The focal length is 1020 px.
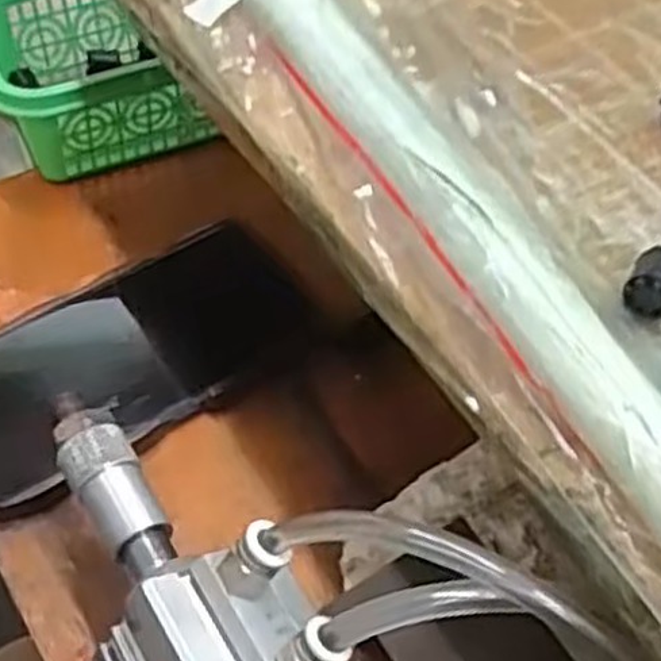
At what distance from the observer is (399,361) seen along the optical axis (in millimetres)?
434

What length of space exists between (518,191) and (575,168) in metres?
0.027

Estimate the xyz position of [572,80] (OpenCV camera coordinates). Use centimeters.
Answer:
(7.8, -8.0, 35.4)

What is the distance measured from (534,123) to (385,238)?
74 mm

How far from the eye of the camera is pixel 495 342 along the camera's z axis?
27.5 centimetres

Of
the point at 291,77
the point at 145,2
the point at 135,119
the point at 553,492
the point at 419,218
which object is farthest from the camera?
the point at 135,119

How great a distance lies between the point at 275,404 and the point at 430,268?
6.14 inches

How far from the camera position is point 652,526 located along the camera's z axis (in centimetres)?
24.3

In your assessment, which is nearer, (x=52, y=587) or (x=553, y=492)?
(x=553, y=492)

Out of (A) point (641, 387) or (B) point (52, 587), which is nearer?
(A) point (641, 387)

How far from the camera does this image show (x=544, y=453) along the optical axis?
265 millimetres

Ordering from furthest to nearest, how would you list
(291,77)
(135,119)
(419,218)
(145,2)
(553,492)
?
(135,119)
(145,2)
(291,77)
(419,218)
(553,492)

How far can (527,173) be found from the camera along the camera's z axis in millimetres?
325

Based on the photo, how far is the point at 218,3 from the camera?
359 millimetres

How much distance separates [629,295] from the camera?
0.289 meters

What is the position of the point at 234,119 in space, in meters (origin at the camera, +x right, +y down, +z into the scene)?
(-0.031, -0.067, 0.337)

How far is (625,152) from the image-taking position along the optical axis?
1.105 ft

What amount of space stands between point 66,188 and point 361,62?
212 millimetres

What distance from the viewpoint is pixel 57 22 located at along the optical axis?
0.519 m

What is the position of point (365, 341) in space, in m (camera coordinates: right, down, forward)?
(0.014, 0.005, 0.435)

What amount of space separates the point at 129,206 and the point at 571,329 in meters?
0.282

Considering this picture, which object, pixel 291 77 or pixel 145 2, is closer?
pixel 291 77

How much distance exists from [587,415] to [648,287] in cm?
4.6
